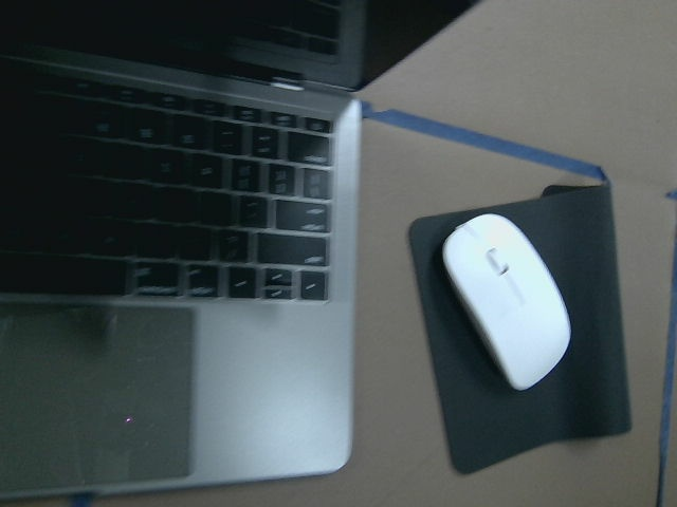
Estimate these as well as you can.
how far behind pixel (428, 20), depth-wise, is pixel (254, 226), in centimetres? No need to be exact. Pixel (254, 226) is farther by 8 cm.
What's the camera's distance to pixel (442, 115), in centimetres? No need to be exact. Around 30 cm.
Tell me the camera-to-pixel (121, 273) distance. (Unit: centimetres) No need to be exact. 24 cm or so.
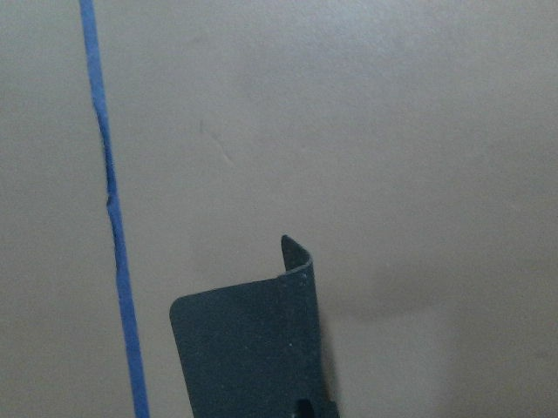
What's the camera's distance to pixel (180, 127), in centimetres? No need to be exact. Around 24 cm.
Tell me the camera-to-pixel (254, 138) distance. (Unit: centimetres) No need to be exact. 23 cm or so.
